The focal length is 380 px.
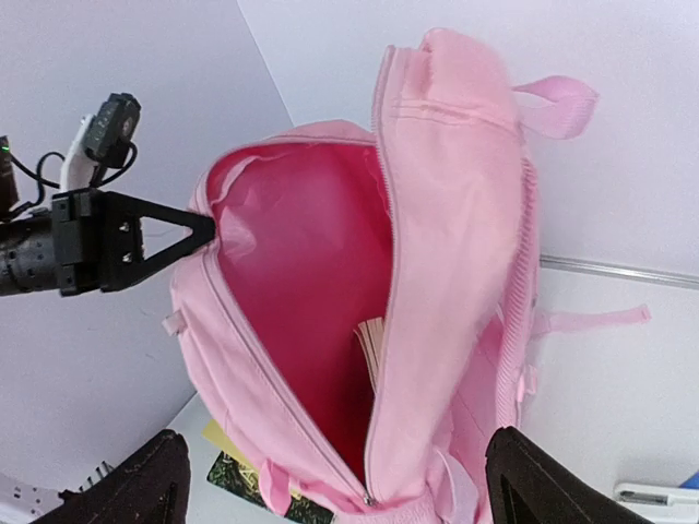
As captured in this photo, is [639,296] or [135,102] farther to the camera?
[639,296]

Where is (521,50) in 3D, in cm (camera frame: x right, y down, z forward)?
(24.7, -29.1, 42.1)

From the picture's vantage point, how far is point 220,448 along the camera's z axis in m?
0.505

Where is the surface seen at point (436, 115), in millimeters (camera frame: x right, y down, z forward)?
(42, -66, 156)

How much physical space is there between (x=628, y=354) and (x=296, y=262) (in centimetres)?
45.2

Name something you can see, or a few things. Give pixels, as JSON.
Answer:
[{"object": "book", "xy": [372, 345]}]

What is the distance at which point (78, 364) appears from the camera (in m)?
0.498

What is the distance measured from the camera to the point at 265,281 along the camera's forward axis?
0.923 feet

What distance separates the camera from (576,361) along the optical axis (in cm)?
42.8

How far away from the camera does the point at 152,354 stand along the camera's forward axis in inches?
23.83

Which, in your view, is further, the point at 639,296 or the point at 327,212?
the point at 639,296

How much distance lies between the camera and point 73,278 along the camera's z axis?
0.620 ft

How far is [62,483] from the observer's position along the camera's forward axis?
467 mm

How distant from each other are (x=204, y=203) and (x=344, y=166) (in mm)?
128

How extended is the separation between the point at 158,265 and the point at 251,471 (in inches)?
14.64

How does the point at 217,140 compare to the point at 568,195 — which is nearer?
the point at 568,195

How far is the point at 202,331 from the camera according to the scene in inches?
8.36

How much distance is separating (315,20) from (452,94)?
0.552 m
